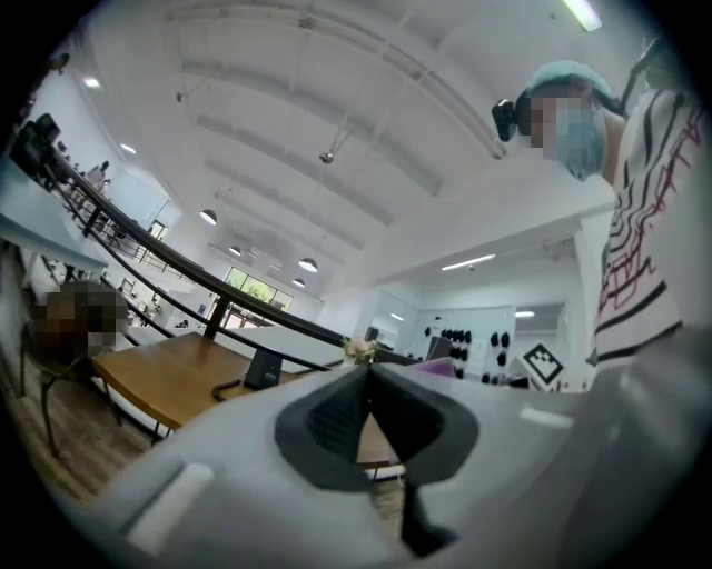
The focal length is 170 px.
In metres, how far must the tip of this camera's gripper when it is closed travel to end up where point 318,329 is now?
1.094

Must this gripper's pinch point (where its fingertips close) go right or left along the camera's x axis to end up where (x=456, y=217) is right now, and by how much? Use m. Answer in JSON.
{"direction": "right", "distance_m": 1.438}

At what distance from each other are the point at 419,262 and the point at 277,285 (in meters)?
5.799

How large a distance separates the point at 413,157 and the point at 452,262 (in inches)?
86.74

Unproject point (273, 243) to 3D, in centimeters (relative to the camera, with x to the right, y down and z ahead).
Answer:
(-346.3, -156.5, 599.1)

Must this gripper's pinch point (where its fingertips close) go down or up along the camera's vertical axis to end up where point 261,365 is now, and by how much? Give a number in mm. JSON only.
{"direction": "down", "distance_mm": 333}

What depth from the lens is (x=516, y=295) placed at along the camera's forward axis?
2966 millimetres

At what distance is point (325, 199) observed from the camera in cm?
422.6

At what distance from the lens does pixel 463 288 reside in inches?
164.23

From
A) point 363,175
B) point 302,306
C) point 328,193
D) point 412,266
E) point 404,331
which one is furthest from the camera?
point 302,306

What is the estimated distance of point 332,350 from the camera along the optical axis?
2.861 meters

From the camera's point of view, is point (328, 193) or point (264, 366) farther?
point (328, 193)

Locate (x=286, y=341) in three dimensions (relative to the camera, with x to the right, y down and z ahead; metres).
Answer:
(-1.175, 0.900, 2.402)

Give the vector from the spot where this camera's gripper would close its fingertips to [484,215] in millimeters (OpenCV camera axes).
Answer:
(1597, -963, 1721)

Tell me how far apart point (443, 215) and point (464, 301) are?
8.346ft

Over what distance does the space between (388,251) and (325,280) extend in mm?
3735

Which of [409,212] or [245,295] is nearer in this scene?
[245,295]

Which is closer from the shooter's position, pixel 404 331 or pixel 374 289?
pixel 374 289

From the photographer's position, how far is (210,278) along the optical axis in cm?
84.2

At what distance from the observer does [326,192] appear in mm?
4040

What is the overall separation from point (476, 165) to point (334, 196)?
3.308 metres

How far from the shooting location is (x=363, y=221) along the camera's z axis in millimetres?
4554

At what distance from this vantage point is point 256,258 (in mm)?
6095

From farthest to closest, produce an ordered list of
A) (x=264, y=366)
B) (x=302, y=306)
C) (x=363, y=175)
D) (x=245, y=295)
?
(x=302, y=306) → (x=363, y=175) → (x=245, y=295) → (x=264, y=366)

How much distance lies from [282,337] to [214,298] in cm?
519.5

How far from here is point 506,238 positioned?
149.2 cm

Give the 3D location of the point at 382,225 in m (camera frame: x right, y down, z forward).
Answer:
(0.551, -1.633, 4.466)
